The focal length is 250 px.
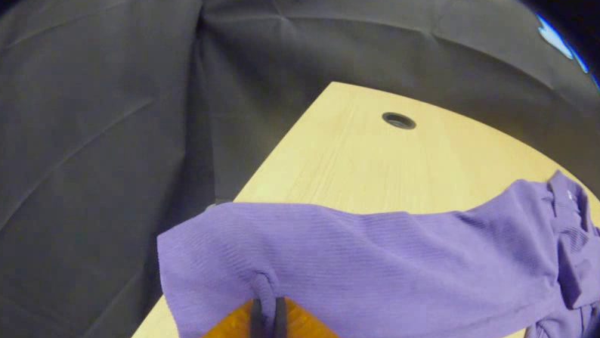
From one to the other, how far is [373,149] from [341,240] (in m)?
0.163

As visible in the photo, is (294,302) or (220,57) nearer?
(294,302)

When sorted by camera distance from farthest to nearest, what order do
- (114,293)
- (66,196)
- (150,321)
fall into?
(114,293) → (66,196) → (150,321)

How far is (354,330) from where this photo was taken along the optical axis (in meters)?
0.117

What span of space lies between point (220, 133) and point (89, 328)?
2.884 feet

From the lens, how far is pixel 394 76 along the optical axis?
1.551 ft

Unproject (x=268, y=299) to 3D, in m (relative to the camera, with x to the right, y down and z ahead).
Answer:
(-0.018, 0.090, 0.128)

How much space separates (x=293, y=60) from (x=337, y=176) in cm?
48.2

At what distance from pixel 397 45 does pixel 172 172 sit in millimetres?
732

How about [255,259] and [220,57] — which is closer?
[255,259]

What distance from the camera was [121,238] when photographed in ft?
1.685

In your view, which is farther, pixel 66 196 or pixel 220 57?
pixel 220 57

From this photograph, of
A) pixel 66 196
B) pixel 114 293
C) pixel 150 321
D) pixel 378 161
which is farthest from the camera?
pixel 114 293

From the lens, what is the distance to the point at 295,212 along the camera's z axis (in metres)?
0.182

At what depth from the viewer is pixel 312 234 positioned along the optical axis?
0.551ft

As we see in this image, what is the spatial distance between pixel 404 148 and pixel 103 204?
26.10 inches

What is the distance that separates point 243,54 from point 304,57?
191 millimetres

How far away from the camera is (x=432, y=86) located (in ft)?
1.458

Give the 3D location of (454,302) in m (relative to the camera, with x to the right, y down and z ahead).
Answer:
(0.122, 0.103, 0.127)

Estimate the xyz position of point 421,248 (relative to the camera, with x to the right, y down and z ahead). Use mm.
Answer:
(100, 67, 167)

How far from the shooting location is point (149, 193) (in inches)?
23.87

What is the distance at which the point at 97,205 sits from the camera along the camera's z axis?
0.442m

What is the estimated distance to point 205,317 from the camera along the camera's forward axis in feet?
0.377
